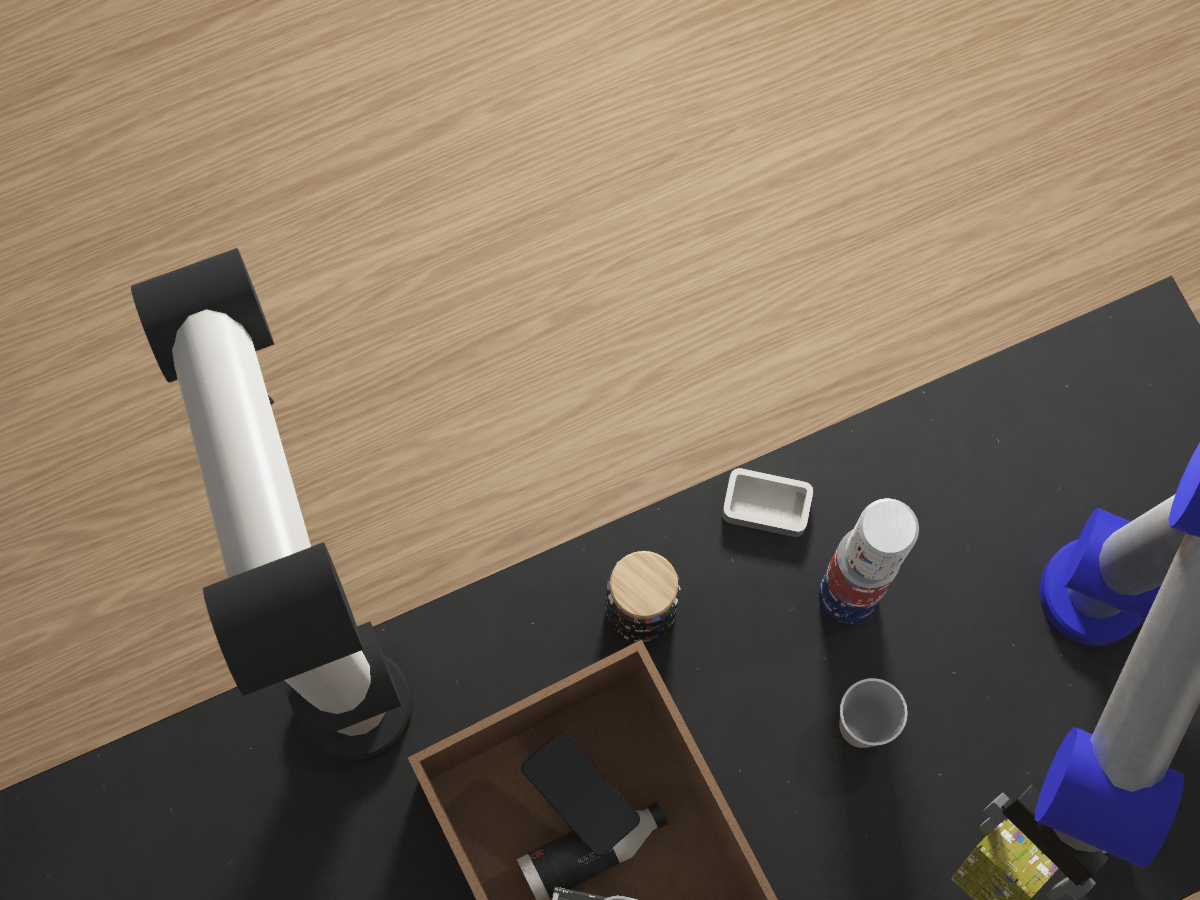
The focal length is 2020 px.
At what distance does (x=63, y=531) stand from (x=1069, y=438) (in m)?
1.806

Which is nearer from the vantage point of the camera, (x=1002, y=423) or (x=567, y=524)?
(x=1002, y=423)

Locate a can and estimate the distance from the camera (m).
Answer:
(882, 539), 2.197 m

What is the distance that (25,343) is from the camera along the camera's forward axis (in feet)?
11.869

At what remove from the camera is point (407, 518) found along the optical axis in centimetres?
353.1

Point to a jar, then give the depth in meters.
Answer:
(642,596), 2.374 meters

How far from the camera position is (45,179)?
370.7 cm

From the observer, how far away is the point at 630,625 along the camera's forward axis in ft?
7.907

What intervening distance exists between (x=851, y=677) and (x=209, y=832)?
0.807 m

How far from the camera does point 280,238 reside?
3677 mm

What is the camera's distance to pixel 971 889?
230.8 cm

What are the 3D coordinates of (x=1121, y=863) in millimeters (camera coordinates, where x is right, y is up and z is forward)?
(630, -499, 2438)

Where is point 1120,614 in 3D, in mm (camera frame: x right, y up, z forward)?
(642, -203, 2488)

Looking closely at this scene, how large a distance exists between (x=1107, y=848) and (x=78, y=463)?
2170mm

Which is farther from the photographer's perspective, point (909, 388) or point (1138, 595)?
point (909, 388)

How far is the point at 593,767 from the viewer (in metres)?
2.369

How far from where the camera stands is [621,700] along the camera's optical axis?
2.487 metres

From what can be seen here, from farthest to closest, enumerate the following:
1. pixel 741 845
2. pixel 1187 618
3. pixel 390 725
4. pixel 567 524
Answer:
pixel 567 524, pixel 390 725, pixel 741 845, pixel 1187 618

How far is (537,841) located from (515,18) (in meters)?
1.878
